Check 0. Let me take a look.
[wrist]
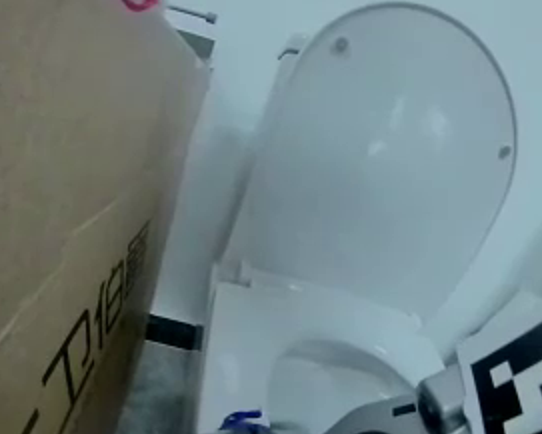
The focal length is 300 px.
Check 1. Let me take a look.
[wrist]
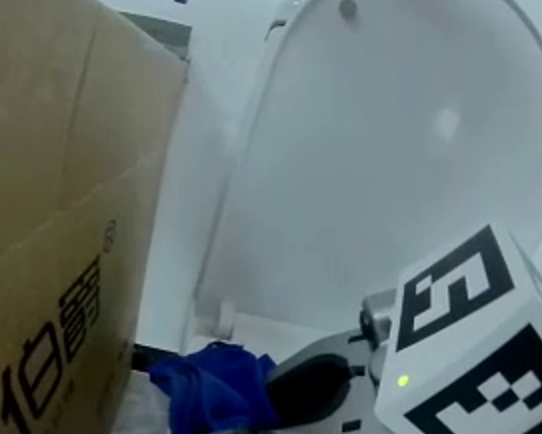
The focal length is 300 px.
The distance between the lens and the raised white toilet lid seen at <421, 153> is 0.276 metres.
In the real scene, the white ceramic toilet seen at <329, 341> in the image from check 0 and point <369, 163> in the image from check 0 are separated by 0.232 metres, point to point.
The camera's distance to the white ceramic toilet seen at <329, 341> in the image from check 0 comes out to 0.365 metres.
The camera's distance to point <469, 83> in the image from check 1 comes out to 0.263 metres.
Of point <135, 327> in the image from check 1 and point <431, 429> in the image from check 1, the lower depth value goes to point <431, 429> in the image from check 1.
